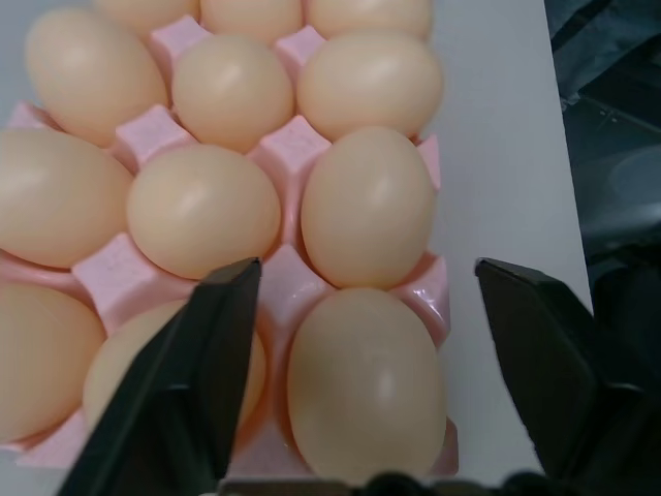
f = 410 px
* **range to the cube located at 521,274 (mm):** cube not visible
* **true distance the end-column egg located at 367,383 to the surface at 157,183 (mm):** 70
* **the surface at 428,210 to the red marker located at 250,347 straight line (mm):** no red marker in view
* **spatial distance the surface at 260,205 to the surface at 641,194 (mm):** 313
